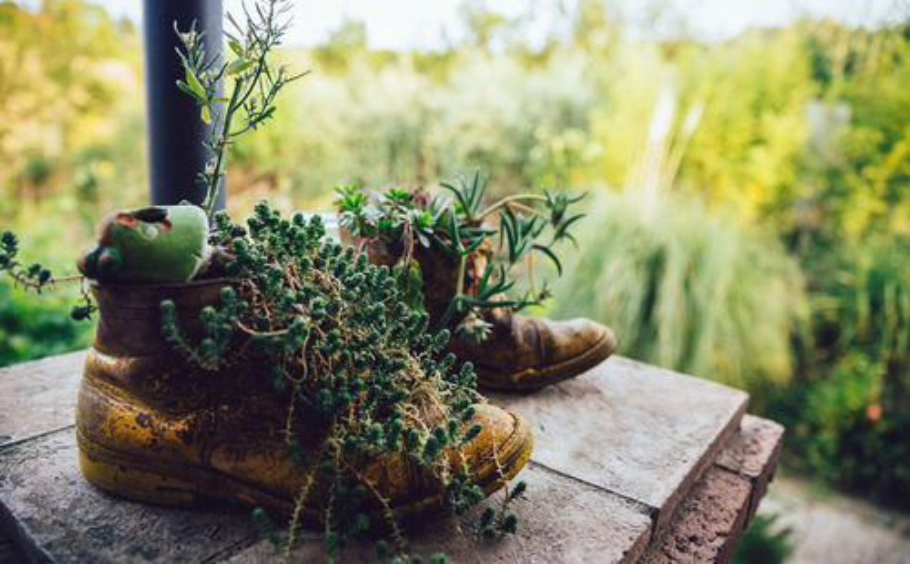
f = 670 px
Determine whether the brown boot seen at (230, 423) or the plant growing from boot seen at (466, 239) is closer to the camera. the brown boot
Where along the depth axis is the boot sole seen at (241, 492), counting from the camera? 42 cm
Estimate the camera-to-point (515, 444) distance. 44 cm
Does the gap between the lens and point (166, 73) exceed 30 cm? yes
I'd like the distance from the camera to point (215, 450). 42 cm
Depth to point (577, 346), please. 63 cm
